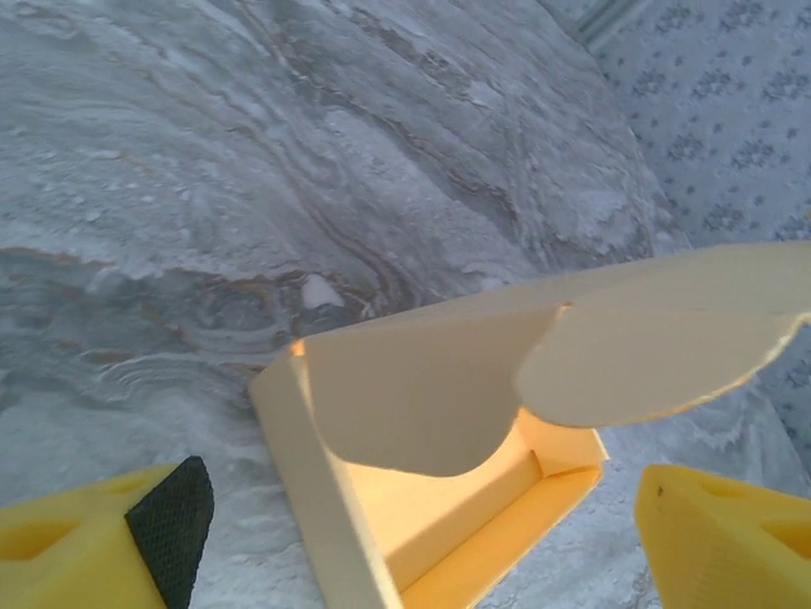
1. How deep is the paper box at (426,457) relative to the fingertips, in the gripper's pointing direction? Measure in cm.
2.7
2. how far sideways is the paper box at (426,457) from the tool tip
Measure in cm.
right 0.2
